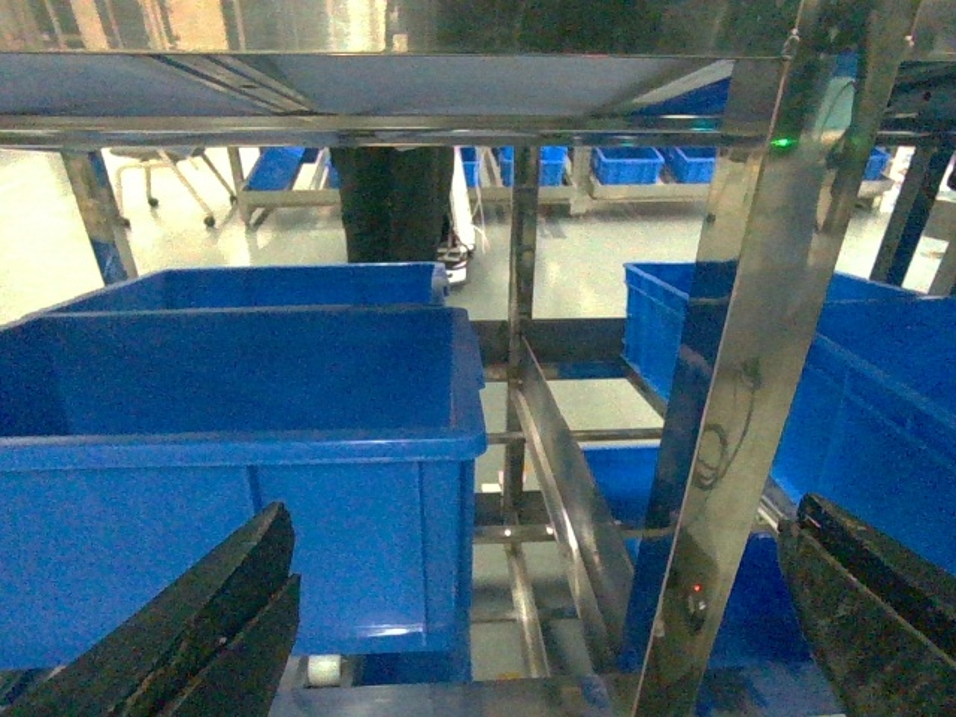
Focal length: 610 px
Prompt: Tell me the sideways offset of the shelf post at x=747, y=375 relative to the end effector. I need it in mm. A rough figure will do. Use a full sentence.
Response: The off-center distance of the shelf post at x=747, y=375 from the gripper centerline is 94 millimetres right.

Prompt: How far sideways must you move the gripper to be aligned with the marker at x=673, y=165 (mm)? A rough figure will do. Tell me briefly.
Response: I can't spot any marker.

